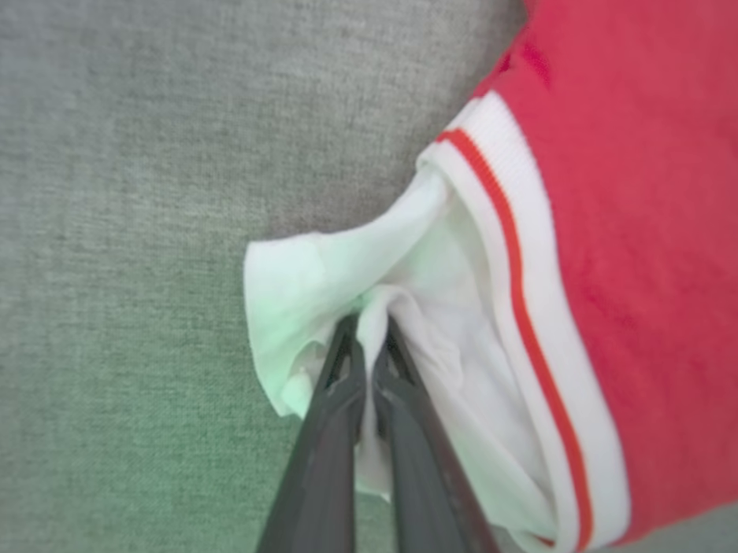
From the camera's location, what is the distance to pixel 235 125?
0.276ft

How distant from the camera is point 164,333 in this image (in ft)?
0.30

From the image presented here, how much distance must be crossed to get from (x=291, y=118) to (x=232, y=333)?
0.05m

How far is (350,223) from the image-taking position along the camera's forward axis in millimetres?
90

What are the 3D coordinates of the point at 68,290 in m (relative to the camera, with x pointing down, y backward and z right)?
(0.003, -0.087, -0.069)

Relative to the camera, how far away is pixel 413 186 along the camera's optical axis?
8.9 centimetres

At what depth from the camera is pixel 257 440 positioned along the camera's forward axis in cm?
10.0

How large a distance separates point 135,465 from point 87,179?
0.07 meters

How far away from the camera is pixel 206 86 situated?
8.2 cm

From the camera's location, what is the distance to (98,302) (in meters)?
0.09

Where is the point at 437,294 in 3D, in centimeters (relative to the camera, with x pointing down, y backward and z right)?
(0.4, -9.6, 1.7)

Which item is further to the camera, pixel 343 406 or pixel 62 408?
pixel 62 408

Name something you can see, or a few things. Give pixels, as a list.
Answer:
- bunched white end panel (341,271)

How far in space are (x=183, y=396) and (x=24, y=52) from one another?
0.277 ft

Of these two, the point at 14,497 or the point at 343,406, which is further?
the point at 14,497

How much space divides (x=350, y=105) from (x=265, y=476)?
0.317 feet

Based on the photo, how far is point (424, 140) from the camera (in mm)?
89

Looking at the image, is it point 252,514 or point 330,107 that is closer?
point 330,107
